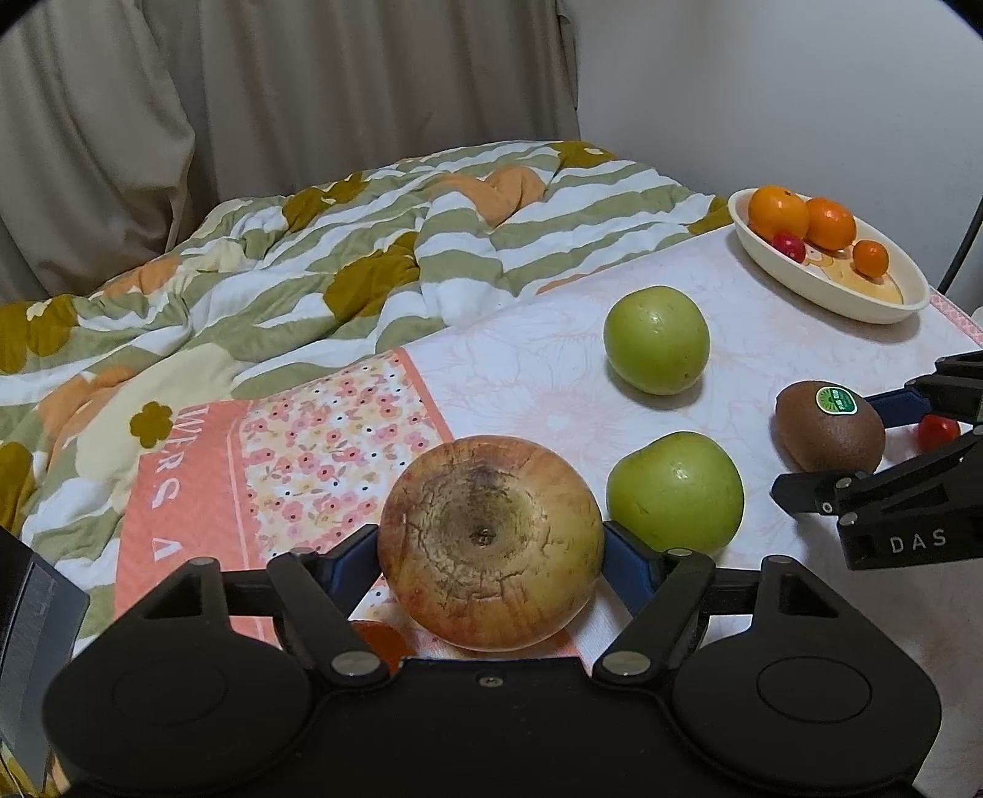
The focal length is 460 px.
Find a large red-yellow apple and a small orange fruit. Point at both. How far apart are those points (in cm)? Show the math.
Large red-yellow apple: pixel (489, 527), depth ≈ 12.4 cm
Small orange fruit: pixel (776, 212), depth ≈ 29.8 cm
Gap across the image ≈ 31.4 cm
Depth gap = 29.8 - 12.4 = 17.4 cm
Total distance = sqrt(gap across the image^2 + depth gap^2) = sqrt(31.4^2 + 17.4^2) = 35.9 cm
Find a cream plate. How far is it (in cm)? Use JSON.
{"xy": [803, 281], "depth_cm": 25.5}
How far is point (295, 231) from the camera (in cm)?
84.3
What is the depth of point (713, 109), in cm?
77.5
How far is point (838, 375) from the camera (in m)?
0.230
